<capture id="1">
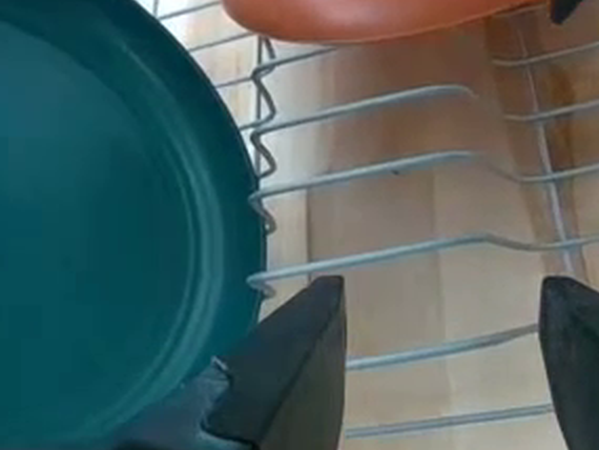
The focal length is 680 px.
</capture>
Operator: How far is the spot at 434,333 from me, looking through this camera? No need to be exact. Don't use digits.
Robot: Ten inches.
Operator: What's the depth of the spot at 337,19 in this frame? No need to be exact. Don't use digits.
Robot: Eight inches.
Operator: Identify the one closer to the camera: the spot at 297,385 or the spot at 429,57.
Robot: The spot at 297,385.
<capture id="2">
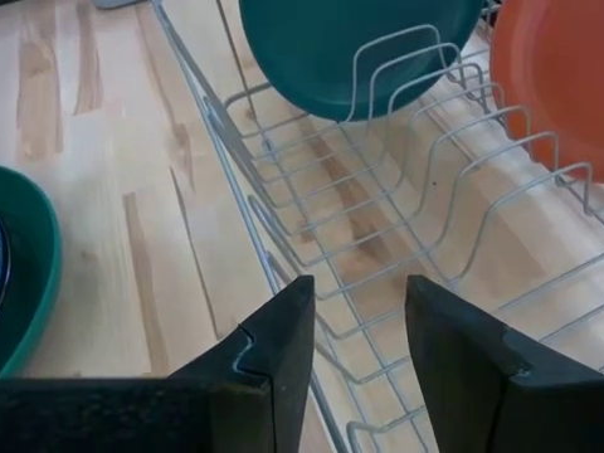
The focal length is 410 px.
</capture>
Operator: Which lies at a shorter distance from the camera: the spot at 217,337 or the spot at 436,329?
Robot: The spot at 436,329.
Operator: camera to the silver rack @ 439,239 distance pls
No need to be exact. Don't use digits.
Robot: Eleven inches.
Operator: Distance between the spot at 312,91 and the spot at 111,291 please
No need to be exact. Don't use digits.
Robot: Eight inches.
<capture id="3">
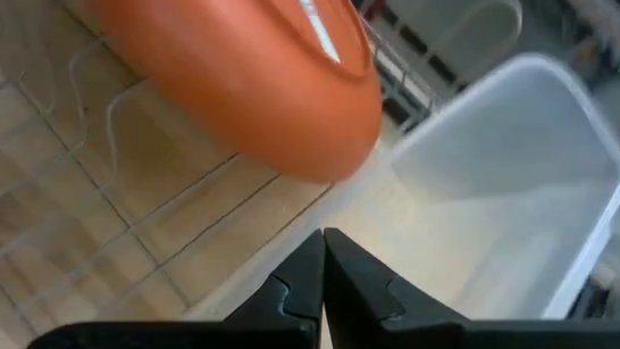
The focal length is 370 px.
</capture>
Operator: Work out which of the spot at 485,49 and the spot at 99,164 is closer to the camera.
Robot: The spot at 99,164.
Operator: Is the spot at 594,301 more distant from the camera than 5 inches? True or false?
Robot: True.
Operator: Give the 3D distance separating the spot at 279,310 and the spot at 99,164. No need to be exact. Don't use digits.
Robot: Eight inches.
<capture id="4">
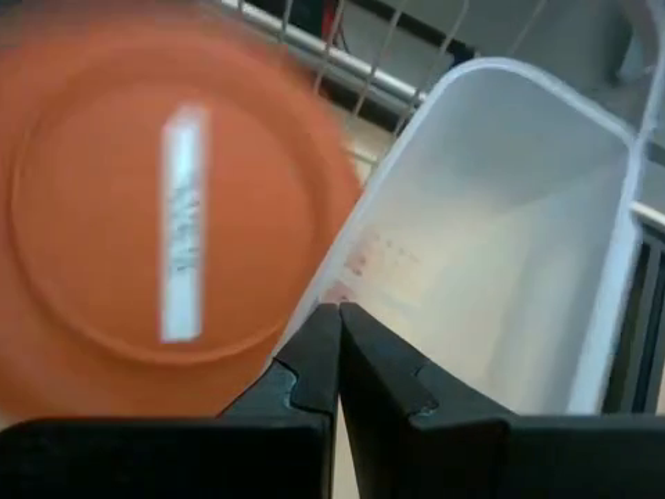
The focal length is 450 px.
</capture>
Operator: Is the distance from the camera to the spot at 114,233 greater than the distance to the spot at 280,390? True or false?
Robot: True.
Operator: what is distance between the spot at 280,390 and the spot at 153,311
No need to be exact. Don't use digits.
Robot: Five inches.
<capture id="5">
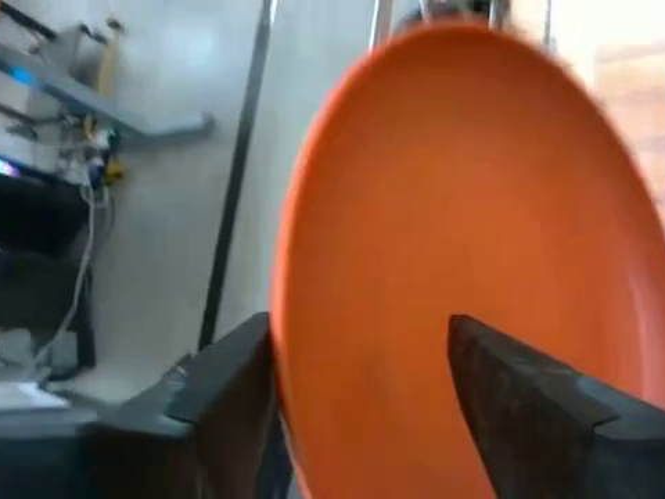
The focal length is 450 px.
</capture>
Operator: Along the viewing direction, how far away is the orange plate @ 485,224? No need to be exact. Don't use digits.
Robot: Six inches.
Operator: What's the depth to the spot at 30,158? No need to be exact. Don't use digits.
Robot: Ninety-three inches.
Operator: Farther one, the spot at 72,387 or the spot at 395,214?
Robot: The spot at 72,387.
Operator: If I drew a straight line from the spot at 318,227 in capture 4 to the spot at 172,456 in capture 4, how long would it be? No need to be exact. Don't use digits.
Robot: Seven inches.
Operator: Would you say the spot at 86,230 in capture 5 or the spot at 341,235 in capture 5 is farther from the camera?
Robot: The spot at 86,230 in capture 5.
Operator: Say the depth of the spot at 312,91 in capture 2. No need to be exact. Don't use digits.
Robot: Thirteen inches.
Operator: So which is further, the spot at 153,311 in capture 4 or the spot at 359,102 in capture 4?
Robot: The spot at 359,102 in capture 4.
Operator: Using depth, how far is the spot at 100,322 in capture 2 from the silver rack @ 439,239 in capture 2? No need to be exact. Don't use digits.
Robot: Ten inches.
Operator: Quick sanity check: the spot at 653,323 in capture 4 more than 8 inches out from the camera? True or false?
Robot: True.
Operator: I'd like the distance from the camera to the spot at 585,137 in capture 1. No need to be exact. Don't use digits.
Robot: Ten inches.
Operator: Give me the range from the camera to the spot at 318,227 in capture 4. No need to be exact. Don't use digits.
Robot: Eight inches.
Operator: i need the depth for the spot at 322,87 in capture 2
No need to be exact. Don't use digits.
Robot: Thirteen inches.
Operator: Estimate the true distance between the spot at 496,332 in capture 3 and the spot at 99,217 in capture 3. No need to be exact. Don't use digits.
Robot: Nine inches.
